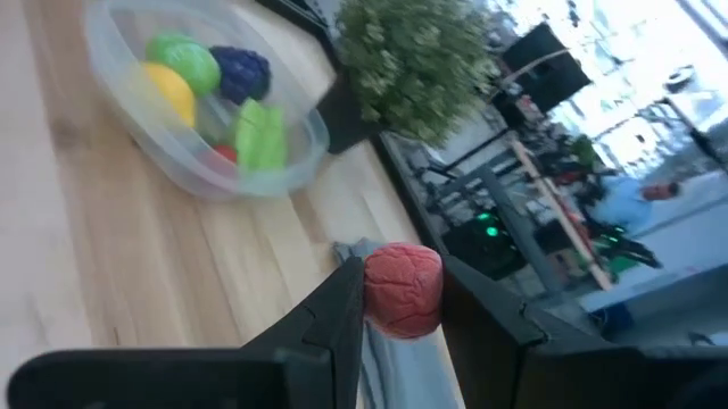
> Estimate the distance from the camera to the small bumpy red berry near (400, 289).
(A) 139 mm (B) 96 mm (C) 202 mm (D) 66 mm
B
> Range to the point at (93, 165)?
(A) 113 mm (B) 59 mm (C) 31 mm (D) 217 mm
D
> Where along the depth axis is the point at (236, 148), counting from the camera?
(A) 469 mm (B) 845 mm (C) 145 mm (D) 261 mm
D
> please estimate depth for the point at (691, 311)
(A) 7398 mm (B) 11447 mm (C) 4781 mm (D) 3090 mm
D
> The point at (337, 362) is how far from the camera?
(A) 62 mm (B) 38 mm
A
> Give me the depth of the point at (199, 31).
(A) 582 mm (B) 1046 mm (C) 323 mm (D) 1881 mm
C
